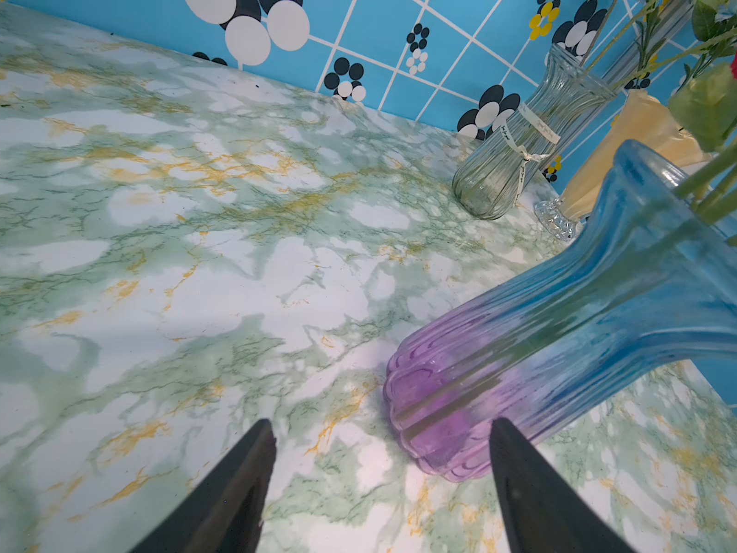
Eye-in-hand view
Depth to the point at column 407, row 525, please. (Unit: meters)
~0.22 m
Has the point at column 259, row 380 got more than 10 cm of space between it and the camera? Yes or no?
yes
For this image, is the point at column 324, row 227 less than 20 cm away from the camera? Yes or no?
no
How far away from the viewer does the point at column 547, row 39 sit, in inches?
~21 in
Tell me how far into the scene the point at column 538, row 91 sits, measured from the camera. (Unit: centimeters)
~39 cm
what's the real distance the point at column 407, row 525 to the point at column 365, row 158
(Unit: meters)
~0.39 m
